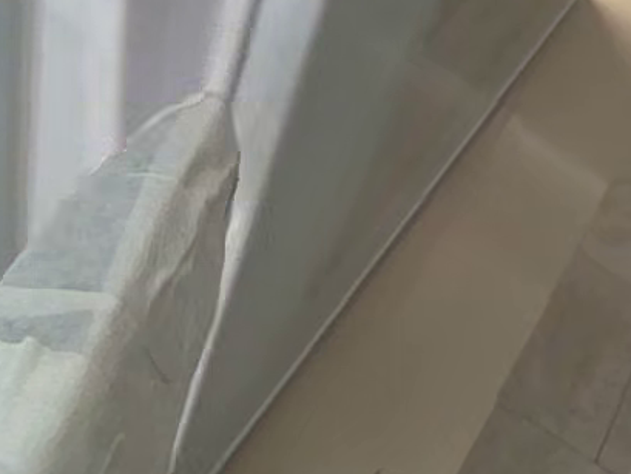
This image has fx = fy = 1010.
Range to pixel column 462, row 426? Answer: 37.9 centimeters
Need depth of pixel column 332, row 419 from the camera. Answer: 36.8 centimeters
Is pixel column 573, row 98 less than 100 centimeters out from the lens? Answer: yes
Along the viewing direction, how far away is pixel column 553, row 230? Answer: 44.3 centimeters
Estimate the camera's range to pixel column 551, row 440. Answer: 141.0 centimeters
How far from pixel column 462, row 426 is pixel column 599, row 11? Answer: 27.7 centimeters
